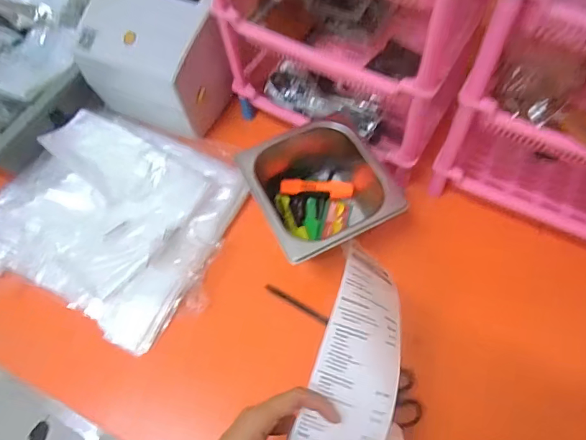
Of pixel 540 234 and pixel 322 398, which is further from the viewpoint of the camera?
pixel 540 234

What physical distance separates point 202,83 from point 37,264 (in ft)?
1.081

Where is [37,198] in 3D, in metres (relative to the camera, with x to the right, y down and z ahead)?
(-0.356, -0.031, 0.647)

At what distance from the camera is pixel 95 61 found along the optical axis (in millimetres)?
628

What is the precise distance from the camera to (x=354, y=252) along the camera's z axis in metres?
0.421

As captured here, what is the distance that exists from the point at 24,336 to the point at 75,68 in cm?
37.9

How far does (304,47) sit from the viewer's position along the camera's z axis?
57.3 centimetres

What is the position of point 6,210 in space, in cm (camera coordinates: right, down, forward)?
(-39.4, -1.3, 64.2)

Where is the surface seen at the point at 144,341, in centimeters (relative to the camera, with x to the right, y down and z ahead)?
(-18.5, 15.3, 57.1)

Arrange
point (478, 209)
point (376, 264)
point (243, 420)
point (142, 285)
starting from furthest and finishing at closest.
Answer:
point (478, 209) > point (142, 285) > point (376, 264) > point (243, 420)

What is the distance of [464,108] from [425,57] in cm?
7.8

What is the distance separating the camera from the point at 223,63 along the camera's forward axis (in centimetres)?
63.9

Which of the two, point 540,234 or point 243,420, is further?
point 540,234

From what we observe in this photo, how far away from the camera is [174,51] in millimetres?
630

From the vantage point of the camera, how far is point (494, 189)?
2.090 feet

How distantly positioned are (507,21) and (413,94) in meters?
0.127

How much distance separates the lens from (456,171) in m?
0.585

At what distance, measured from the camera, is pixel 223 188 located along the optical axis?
2.103ft

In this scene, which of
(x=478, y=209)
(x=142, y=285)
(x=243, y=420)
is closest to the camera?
(x=243, y=420)

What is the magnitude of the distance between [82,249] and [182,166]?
0.174 metres

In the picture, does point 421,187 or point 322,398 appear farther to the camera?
point 421,187

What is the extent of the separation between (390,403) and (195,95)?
18.59 inches

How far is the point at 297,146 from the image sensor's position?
1.969 ft
